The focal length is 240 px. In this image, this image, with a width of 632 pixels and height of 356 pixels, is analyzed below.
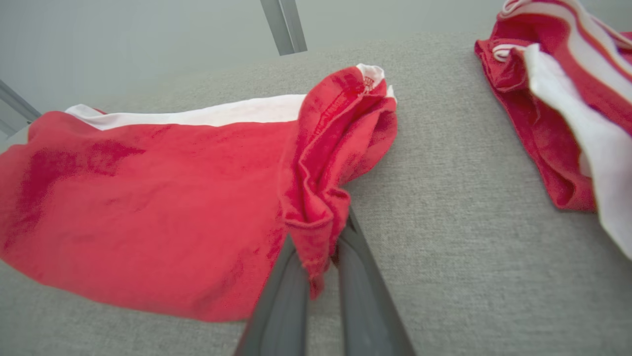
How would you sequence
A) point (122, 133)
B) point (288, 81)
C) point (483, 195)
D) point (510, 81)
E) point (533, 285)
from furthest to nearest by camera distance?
point (288, 81), point (122, 133), point (510, 81), point (483, 195), point (533, 285)

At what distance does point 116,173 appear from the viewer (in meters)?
0.17

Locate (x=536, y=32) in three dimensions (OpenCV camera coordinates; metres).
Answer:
(0.161, -0.106, 0.171)

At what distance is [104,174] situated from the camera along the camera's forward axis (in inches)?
6.78

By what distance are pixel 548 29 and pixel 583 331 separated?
0.18m

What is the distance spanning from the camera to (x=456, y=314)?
0.10 m

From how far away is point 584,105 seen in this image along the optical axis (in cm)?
11.4

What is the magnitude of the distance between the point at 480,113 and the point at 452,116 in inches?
0.70

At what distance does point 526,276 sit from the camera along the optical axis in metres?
0.10

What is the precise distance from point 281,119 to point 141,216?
110 mm

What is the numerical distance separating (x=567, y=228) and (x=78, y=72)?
1.09 m

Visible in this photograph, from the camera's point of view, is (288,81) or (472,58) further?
(288,81)

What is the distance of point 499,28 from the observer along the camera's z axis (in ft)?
0.61

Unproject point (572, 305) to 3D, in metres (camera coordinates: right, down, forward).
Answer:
(0.103, 0.052, 0.092)

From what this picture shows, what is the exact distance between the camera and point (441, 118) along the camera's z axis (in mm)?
168

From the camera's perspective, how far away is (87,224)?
149 mm

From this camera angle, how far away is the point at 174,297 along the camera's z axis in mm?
121

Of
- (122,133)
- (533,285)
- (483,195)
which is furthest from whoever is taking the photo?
(122,133)

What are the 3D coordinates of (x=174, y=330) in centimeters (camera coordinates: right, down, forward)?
(-7.3, 7.9, 12.2)

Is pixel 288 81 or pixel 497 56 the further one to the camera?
pixel 288 81

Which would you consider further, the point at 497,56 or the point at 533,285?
the point at 497,56

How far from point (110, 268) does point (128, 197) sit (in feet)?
0.14

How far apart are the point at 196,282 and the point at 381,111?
5.10 inches
